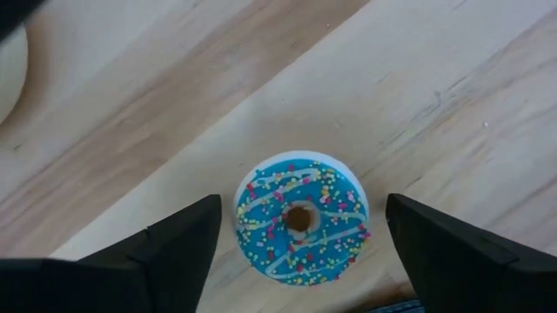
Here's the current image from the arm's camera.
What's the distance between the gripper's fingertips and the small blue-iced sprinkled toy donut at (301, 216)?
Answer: 0.7 cm.
